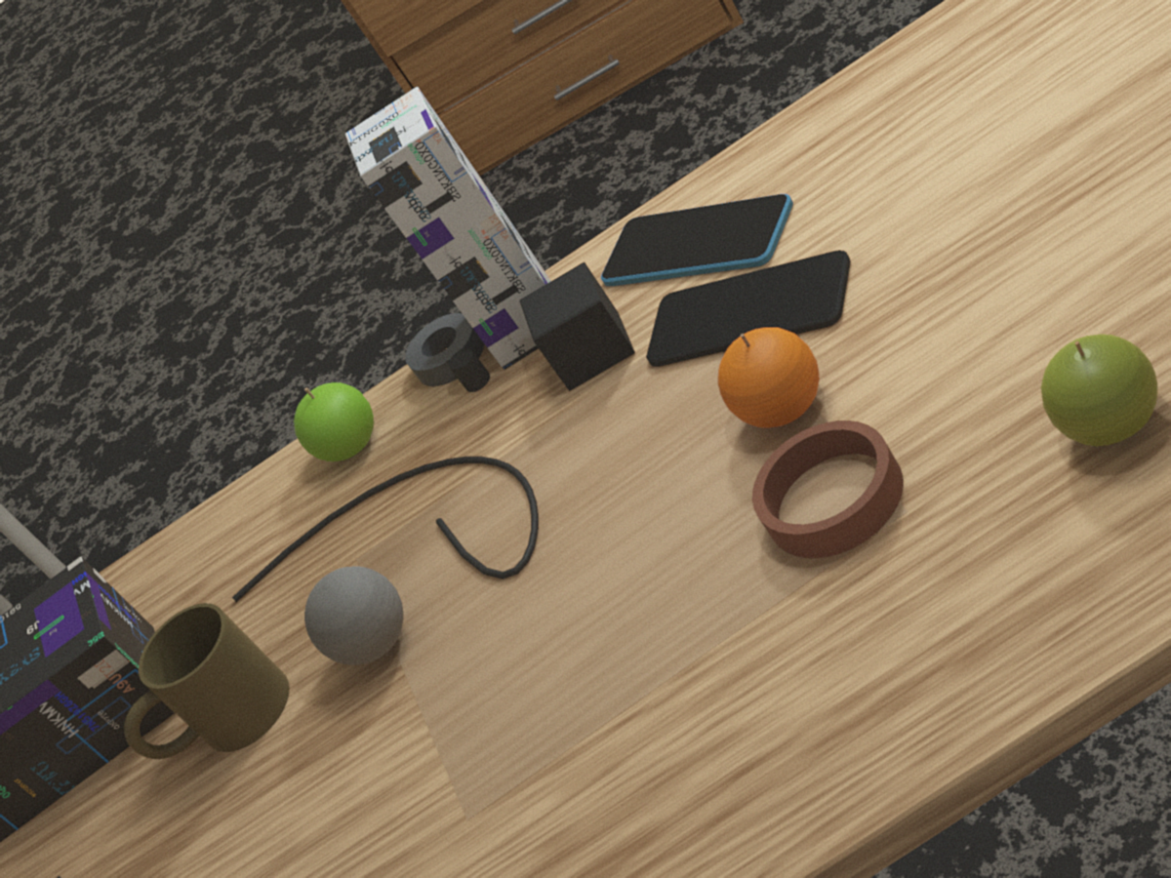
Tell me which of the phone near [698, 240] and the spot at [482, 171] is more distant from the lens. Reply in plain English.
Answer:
That would be the spot at [482, 171].
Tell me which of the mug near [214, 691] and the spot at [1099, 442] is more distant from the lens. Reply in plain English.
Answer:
That would be the mug near [214, 691].
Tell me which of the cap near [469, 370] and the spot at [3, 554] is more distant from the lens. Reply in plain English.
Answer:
That would be the spot at [3, 554].
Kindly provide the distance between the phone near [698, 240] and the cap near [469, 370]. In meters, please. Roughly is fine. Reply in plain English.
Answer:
It comes to 0.2 m.
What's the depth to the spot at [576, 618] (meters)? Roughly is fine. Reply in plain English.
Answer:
The camera is 1.2 m from the spot at [576, 618].
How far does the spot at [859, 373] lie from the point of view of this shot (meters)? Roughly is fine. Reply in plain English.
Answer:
Maybe 1.3 m.
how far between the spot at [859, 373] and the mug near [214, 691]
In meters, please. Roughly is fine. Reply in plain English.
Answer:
Just about 0.5 m.
